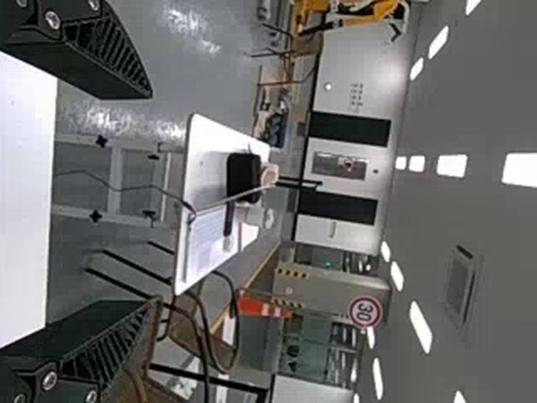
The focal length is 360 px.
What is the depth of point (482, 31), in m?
4.690
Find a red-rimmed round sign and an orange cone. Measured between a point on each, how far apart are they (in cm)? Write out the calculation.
Red-rimmed round sign: pixel (364, 311), depth ~ 482.0 cm
Orange cone: pixel (262, 308), depth ~ 479.1 cm
Gap in the image plane ~ 135.9 cm
Depth gap = 482.0 - 479.1 = 2.9 cm
Distance = sqrt(gap in the image plane**2 + depth gap**2) = sqrt(135.9**2 + 2.9**2) = 135.9 cm
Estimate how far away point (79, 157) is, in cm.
166.3
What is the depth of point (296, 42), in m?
4.220
